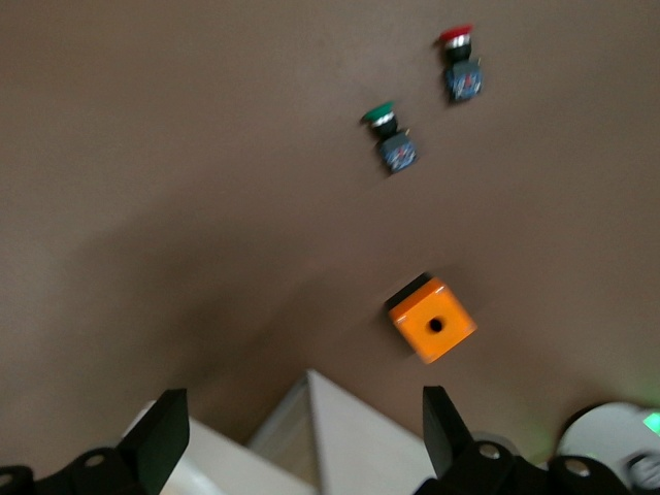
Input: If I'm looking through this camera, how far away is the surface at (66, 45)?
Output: 440 millimeters
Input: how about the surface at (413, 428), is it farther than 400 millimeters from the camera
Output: yes
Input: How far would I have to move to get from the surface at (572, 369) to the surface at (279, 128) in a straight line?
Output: 555 millimeters
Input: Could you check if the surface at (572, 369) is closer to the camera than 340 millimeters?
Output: no
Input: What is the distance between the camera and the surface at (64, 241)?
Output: 488 millimeters
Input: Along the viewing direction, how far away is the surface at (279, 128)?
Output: 483 millimeters
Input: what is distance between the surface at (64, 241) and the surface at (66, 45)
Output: 225 millimeters
